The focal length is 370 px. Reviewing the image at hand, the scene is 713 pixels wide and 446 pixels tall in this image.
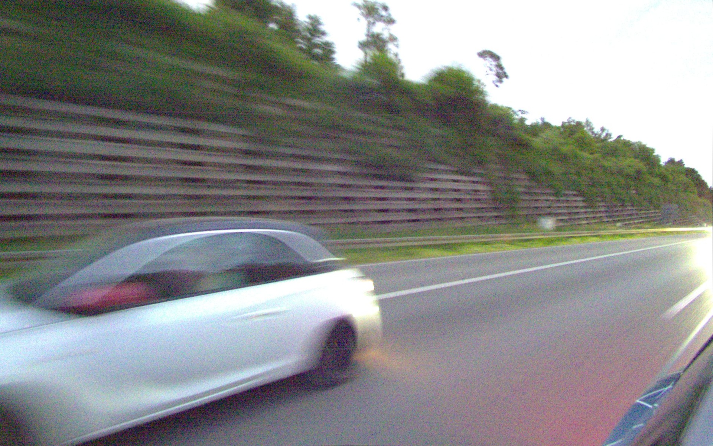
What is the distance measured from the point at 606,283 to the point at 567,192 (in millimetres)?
31789

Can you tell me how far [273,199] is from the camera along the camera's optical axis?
50.4 ft

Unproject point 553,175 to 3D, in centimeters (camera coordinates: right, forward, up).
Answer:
(1889, 3451, 385)

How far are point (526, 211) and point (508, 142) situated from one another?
219 inches

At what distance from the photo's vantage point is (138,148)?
12259mm

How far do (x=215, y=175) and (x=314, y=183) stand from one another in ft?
15.6

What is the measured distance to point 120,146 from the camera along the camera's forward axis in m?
12.0

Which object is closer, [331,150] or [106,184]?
[106,184]

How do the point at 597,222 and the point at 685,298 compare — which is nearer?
the point at 685,298

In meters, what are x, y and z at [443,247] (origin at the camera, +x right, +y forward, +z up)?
(4.02, 16.08, -1.21)

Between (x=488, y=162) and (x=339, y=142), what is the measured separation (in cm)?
1396

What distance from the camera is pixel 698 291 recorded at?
7.66 metres

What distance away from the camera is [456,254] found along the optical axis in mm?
15296

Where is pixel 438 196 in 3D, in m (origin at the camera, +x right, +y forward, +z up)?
(5.35, 22.71, 1.32)

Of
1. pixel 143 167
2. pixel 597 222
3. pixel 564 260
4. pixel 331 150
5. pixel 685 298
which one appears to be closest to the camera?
pixel 685 298

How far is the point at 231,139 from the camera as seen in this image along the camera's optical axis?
569 inches

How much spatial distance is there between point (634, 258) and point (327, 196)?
12.5 meters

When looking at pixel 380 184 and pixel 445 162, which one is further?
pixel 445 162

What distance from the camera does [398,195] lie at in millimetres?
20312

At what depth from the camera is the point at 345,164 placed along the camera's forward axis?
711 inches

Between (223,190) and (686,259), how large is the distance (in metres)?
17.9

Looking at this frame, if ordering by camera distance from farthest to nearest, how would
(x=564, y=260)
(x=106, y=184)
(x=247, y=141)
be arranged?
(x=247, y=141)
(x=564, y=260)
(x=106, y=184)

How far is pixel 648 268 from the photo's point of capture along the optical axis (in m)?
11.3
